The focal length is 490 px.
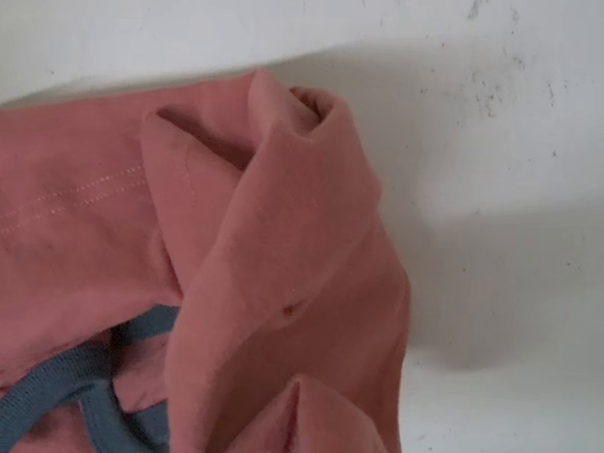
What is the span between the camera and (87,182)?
215 millimetres

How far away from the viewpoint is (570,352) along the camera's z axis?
18.7 centimetres

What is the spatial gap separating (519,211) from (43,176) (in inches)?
8.03

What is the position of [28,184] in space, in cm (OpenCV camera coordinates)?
(-11.6, -1.6, 21.5)

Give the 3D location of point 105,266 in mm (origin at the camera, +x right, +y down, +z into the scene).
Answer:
(-78, 16, 199)

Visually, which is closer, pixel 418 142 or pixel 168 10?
pixel 418 142

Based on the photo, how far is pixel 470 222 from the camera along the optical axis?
0.691 ft

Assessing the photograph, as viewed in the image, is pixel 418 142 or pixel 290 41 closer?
pixel 418 142

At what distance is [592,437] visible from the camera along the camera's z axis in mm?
178

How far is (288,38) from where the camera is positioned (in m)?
0.261

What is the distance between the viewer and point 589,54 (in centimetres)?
21.1

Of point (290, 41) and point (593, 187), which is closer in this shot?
point (593, 187)

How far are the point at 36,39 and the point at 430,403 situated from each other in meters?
0.307

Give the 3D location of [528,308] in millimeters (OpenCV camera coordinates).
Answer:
(93, 32, 195)

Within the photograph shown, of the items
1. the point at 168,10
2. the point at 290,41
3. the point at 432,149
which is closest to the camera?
the point at 432,149

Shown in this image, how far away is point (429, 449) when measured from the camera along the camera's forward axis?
7.66 inches

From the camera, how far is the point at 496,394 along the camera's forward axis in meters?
0.192

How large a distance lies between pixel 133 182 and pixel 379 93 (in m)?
0.120

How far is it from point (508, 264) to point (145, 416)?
17.7 cm

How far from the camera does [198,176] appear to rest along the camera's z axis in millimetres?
186

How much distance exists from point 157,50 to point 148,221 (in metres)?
0.122

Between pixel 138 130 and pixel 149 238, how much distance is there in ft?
0.154

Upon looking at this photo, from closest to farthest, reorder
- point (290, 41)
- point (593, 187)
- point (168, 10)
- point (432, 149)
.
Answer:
1. point (593, 187)
2. point (432, 149)
3. point (290, 41)
4. point (168, 10)
